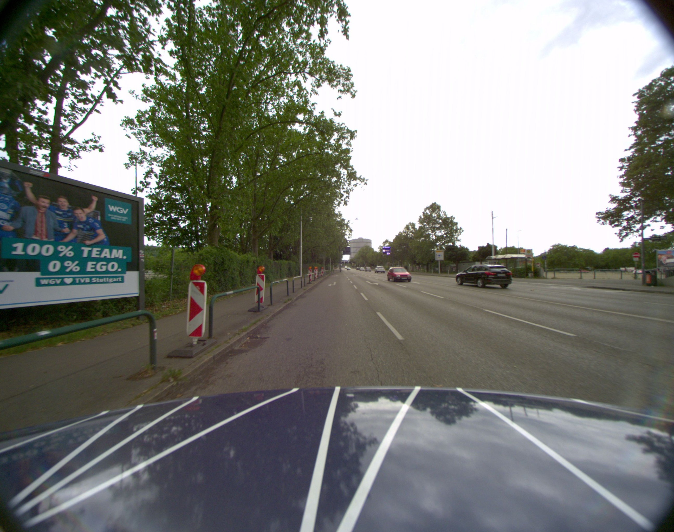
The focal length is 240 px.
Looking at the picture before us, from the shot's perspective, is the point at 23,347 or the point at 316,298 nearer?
the point at 23,347

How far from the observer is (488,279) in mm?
15152

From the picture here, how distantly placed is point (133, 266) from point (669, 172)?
3225cm

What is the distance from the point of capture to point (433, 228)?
46.3 meters

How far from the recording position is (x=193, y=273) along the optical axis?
10.4 metres

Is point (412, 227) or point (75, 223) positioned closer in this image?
point (75, 223)

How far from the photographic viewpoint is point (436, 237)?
4571 cm

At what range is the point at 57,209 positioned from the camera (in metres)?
4.99

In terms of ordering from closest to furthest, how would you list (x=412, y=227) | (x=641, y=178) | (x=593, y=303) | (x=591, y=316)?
(x=591, y=316) → (x=593, y=303) → (x=641, y=178) → (x=412, y=227)

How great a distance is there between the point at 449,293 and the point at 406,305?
475cm

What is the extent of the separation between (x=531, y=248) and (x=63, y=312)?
34.7m

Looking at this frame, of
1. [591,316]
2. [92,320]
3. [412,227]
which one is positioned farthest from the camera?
[412,227]

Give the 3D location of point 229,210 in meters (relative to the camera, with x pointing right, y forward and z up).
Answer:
(-5.06, 11.02, 2.70)

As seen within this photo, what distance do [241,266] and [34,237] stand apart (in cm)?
1085

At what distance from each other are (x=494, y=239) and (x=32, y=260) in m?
39.2

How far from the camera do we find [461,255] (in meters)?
41.2

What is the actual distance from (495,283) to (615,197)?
16.0 m

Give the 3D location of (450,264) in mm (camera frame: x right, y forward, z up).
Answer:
(24630, 52066, 837)

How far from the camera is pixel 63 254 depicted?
5091mm

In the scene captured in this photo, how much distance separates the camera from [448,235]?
148 feet

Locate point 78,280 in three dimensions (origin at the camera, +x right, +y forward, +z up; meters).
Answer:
(-5.85, 5.33, -0.26)

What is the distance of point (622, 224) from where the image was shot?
66.6 feet

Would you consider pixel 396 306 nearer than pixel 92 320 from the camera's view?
No
